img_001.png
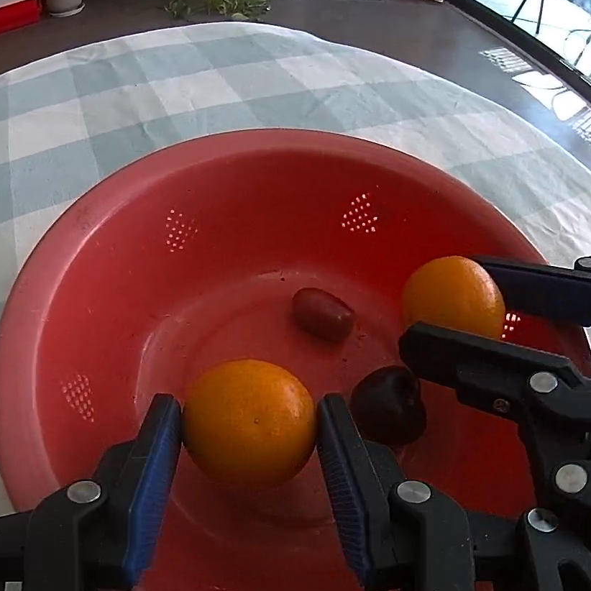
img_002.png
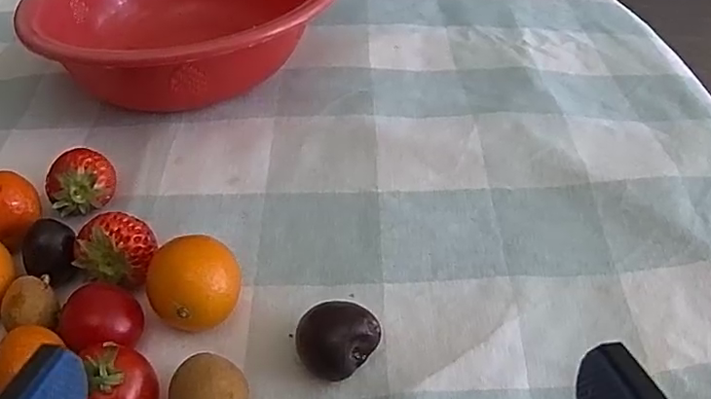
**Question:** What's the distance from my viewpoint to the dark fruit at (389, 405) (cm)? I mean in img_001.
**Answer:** Approximately 14.7 centimetres.

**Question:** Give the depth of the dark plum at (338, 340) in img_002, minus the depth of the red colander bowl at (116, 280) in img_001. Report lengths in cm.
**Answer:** 4.6 centimetres.

